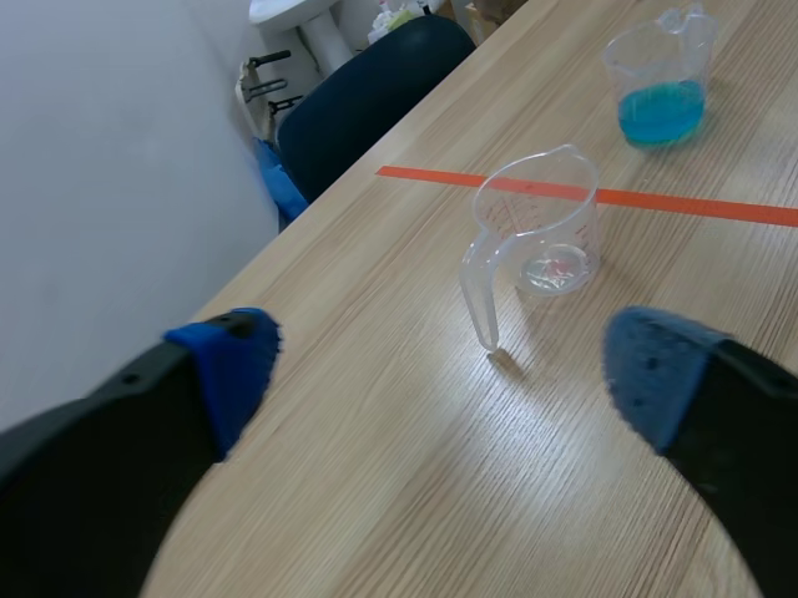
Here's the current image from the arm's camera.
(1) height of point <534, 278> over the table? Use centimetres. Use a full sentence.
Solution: Measured up from the table, point <534, 278> is at 3.0 centimetres.
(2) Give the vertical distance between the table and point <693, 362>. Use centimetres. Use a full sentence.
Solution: Relative to the table, the height of point <693, 362> is 22.2 centimetres.
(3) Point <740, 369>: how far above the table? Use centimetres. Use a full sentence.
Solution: Relative to the table, the height of point <740, 369> is 22.7 centimetres.
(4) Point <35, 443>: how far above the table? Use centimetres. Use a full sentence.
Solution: Point <35, 443> is 27.3 centimetres above the table.
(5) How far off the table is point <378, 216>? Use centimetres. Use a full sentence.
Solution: Measured up from the table, point <378, 216> is at 0.0 centimetres.
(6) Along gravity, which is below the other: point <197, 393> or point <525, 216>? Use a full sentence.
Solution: Of point <197, 393> and point <525, 216>, point <525, 216> is lower.
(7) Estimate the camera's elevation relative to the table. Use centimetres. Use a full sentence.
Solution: The lens's height over the table is 30.7 centimetres.
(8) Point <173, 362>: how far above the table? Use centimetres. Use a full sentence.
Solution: Relative to the table, the height of point <173, 362> is 25.9 centimetres.
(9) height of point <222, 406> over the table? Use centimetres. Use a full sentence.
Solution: Relative to the table, the height of point <222, 406> is 24.1 centimetres.
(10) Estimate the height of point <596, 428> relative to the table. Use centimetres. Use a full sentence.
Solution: Measured up from the table, point <596, 428> is at 0.0 centimetres.
